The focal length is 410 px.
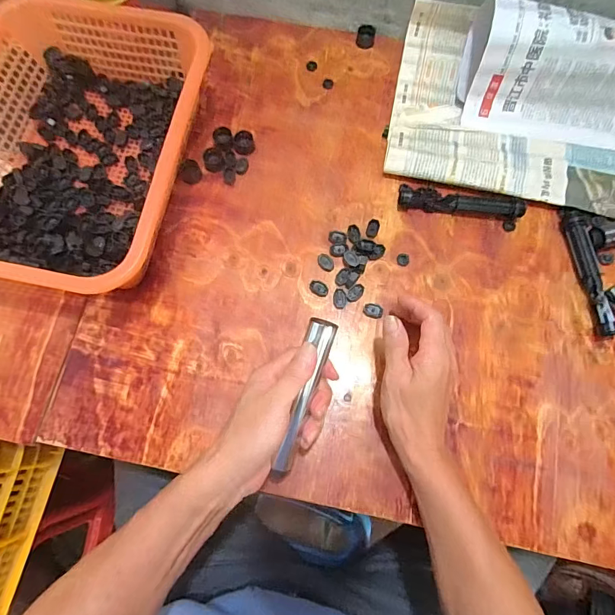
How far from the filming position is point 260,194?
1.654ft

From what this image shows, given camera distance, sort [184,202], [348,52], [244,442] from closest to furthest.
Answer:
[244,442] → [184,202] → [348,52]

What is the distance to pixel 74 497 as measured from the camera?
2.757 feet

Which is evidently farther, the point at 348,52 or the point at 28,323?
the point at 348,52

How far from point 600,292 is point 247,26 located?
57.2 cm

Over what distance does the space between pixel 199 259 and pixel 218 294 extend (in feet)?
0.160

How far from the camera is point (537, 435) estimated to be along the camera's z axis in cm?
41.9

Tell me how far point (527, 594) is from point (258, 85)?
623mm

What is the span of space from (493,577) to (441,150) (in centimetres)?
43.9

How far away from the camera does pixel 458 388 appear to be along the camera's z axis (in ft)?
1.421

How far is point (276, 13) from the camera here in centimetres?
56.7

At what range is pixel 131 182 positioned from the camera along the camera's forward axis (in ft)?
1.638

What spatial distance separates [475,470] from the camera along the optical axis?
0.410 m

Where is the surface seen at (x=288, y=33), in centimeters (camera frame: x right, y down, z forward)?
(-2.7, -38.4, 57.0)

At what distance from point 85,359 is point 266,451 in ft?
0.812

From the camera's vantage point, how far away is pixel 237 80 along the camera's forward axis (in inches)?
21.63

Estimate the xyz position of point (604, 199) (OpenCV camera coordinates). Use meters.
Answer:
(0.350, -0.128, 0.481)

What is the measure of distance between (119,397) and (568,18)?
63.3 centimetres

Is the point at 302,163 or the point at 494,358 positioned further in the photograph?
the point at 302,163

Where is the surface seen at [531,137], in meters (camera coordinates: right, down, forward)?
(0.280, -0.213, 0.510)

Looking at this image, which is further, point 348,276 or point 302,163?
point 302,163

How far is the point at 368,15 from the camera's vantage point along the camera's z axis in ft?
1.783

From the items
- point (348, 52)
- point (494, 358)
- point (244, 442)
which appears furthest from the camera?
point (348, 52)
